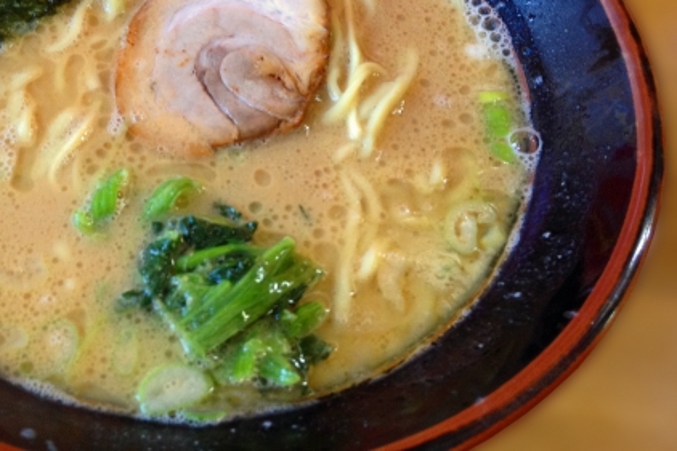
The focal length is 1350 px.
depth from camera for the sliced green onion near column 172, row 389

28.9 cm

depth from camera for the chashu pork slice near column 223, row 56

33.4 cm

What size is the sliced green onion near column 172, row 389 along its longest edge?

1.6 cm

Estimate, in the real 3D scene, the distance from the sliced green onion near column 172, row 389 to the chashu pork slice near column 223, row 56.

8.5 cm

